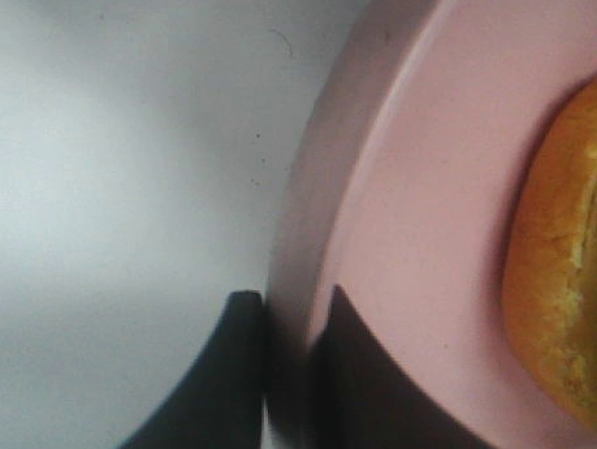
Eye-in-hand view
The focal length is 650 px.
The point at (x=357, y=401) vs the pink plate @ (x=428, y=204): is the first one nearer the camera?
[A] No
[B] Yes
B
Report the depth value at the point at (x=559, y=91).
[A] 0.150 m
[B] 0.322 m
A
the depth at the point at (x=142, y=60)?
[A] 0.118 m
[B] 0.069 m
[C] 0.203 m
C
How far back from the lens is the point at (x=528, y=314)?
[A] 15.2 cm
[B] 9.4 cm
A
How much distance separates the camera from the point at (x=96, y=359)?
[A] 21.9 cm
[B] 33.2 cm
A
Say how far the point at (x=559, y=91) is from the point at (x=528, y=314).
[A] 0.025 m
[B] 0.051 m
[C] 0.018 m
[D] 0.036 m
B
